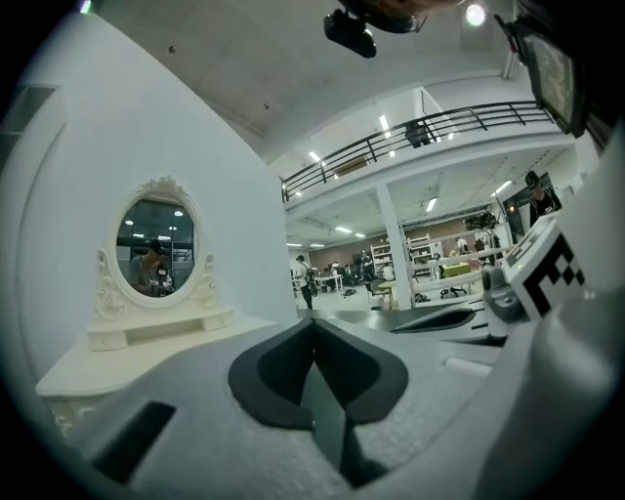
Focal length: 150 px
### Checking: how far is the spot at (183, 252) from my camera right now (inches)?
Approximately 27.0 inches

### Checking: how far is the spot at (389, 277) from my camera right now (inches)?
Approximately 141.3 inches

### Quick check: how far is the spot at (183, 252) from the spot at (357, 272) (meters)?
Approximately 5.126 meters

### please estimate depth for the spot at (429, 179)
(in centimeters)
Approximately 239.6 centimeters

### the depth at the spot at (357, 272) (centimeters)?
Approximately 515.0 centimeters

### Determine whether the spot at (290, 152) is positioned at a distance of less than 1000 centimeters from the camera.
Yes

